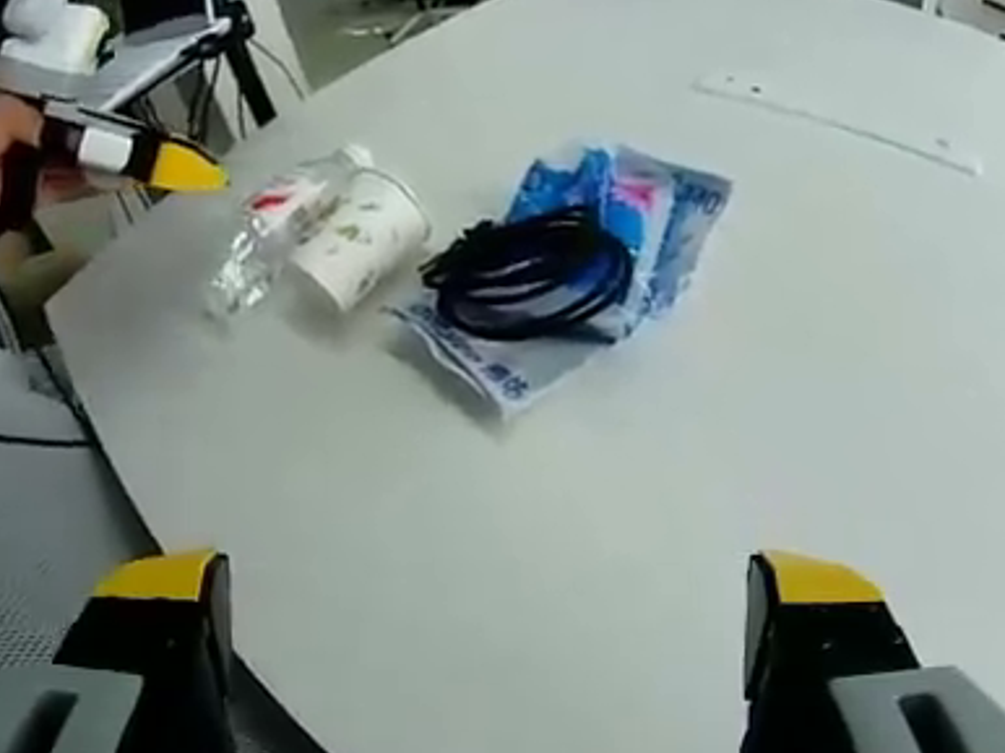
[request] The cup: how wide?
[reply] The width of the cup is 0.050 m.
[request] How far away from the viewer does the cup sit?
[reply] In camera coordinates, the cup has a depth of 0.327 m.
